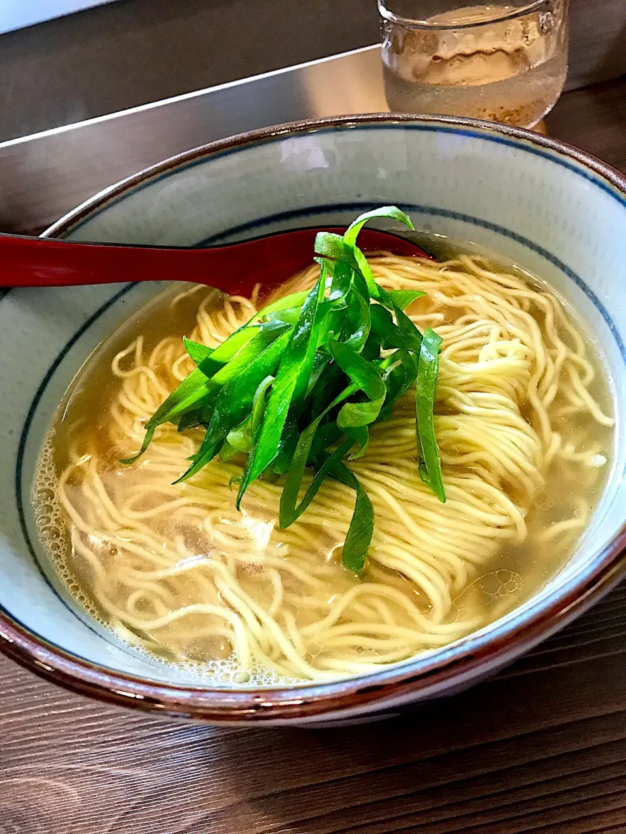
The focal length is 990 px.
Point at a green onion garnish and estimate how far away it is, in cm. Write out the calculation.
Location: (313, 386)
Edge pixels: (184, 479), (411, 223)
Size in the image = √((411 − 184)² + (479 − 223)²) = 342 px
Real size ≈ 8.5 cm
Depth = focal length × real size ÷ size in the image = 990 × 8.5 ÷ 342 = 24.6 cm
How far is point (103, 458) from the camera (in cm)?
28.1
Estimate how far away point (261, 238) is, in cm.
31.0
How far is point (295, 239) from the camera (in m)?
0.309
